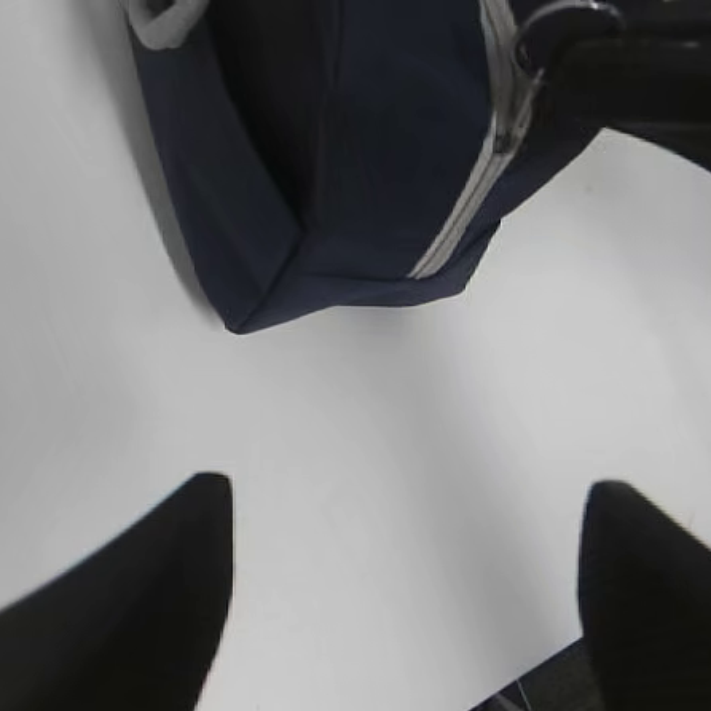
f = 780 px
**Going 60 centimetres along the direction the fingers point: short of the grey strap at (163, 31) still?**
No.

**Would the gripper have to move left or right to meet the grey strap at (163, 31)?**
Left.

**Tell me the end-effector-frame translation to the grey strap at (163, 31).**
Left by 10.3 centimetres, then up by 8.1 centimetres, then forward by 25.6 centimetres.

